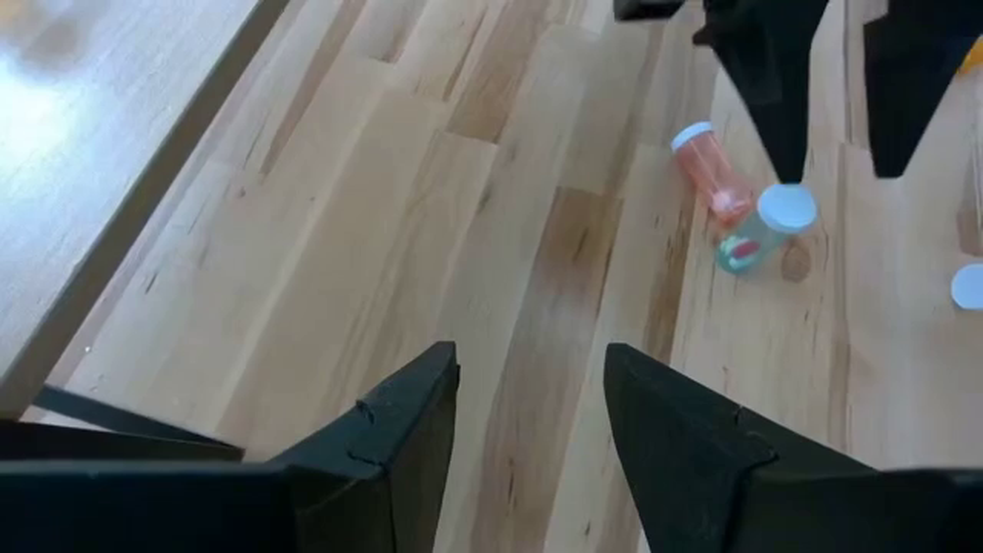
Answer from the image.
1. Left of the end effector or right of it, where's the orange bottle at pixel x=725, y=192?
Right.
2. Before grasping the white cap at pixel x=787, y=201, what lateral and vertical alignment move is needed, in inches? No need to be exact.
Right by 5 inches and up by 0 inches.
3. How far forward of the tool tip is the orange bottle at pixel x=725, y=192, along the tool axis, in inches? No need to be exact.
8 inches.
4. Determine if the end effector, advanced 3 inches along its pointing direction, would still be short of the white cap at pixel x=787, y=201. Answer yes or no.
Yes.
